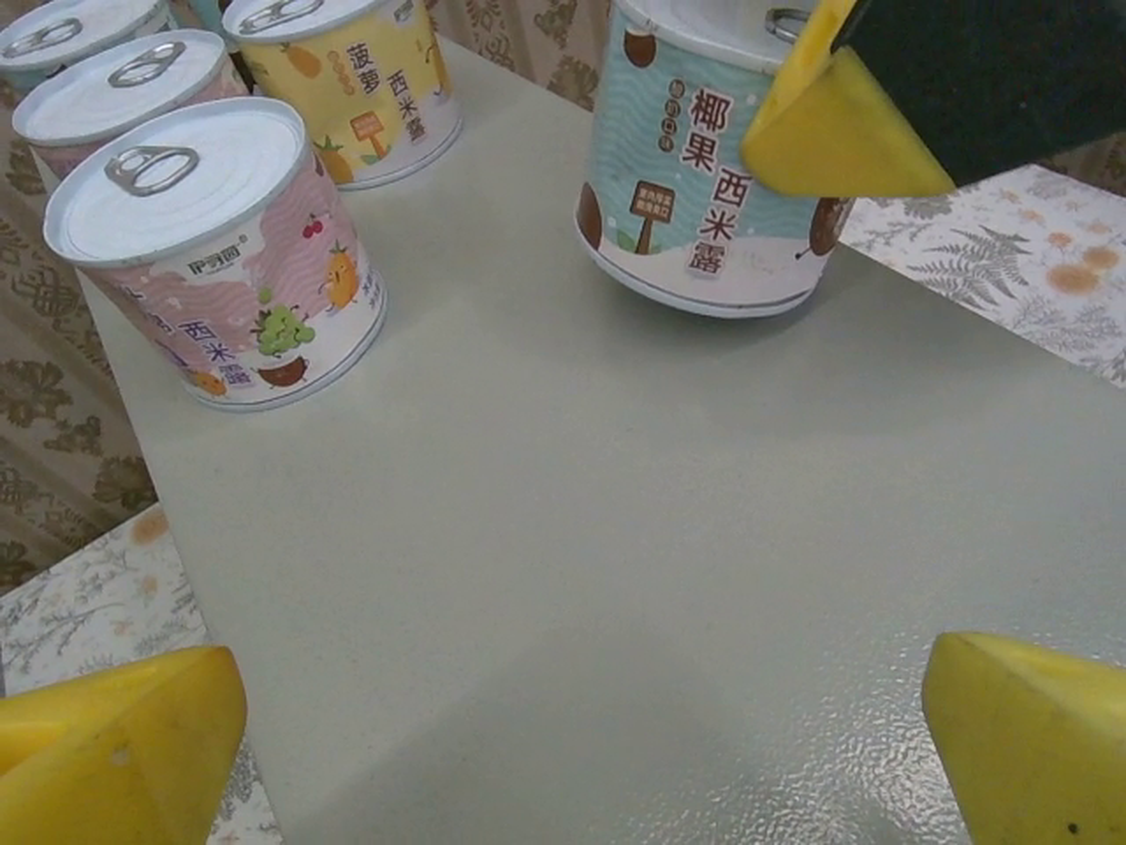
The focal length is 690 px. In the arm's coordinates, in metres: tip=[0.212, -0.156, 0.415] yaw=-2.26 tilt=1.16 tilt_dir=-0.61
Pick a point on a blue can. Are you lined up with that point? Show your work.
Blue can: pixel (695, 176)
Where the gripper would land if lowered vertically: (627, 771)
Error right in the picture ≈ 0.029 m
Error up in the picture ≈ 0.109 m
Picture right, in the arm's axes = (cos(yaw), sin(yaw)) = (cos(-2.26), sin(-2.26)) = (-0.636, -0.772)
Picture up, in the arm's axes = (-sin(yaw), cos(yaw)) = (0.772, -0.636)
Move = error right × picture right + error up × picture up = 0.029 × (-0.636, -0.772) + 0.109 × (0.772, -0.636) = (0.066, -0.092) m
Target = tip + move = (0.212, -0.156) + (0.066, -0.092) = (0.278, -0.248) m
Length of the move = √(0.066² + (-0.092)²) = 0.113 m
Lined up (within 0.02 m)? 0.113 ≥ 0.02, so no
